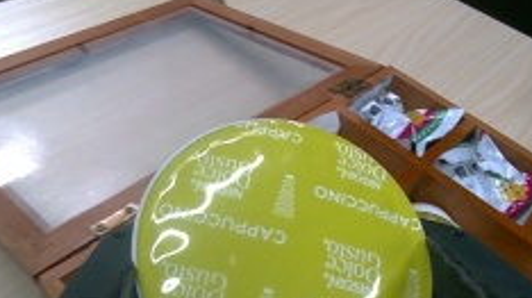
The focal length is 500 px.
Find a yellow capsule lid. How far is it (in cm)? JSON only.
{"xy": [280, 260], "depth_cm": 8.9}
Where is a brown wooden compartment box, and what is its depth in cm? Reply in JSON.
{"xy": [51, 244], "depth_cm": 21.1}
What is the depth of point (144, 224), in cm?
8.8
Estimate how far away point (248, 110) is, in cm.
35.0
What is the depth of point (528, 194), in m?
0.279
